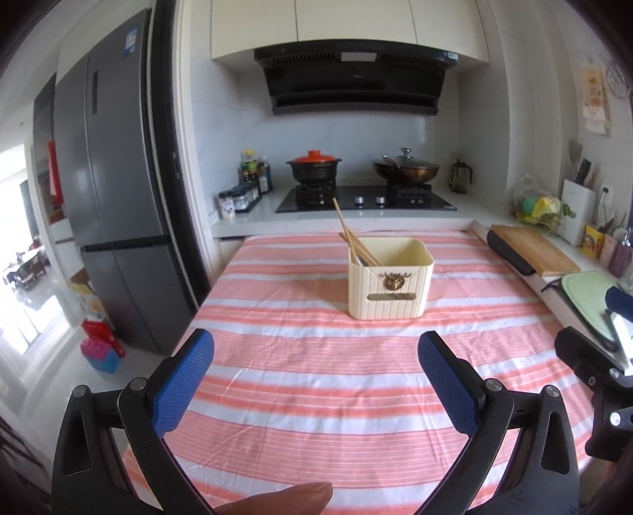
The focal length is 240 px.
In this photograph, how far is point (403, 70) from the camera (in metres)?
0.845

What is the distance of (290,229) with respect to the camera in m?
0.872

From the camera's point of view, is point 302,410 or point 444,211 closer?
point 302,410

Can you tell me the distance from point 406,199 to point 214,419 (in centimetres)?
104.8

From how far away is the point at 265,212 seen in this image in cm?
97.9

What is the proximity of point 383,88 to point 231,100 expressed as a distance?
0.768m

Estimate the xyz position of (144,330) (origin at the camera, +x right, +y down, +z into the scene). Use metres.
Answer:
(-1.022, 0.408, 1.170)

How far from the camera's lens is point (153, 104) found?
1.922 ft

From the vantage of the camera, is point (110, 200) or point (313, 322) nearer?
point (313, 322)

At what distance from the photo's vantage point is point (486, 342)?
37.5 centimetres

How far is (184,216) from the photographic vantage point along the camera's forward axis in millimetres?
801

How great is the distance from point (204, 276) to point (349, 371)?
2.489 ft

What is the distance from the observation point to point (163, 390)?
0.208ft

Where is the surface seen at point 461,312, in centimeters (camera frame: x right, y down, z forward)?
(32.4, 11.0, 45.8)

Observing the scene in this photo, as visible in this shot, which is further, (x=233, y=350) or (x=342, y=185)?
(x=342, y=185)

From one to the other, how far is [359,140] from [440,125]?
510 mm

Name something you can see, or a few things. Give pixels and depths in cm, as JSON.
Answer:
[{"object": "striped cloth", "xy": [316, 416], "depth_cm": 30.5}, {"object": "chopsticks", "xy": [354, 241], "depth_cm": 51.5}, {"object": "holder", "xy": [389, 277], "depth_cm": 42.4}]

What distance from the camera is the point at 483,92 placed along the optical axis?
0.764 meters
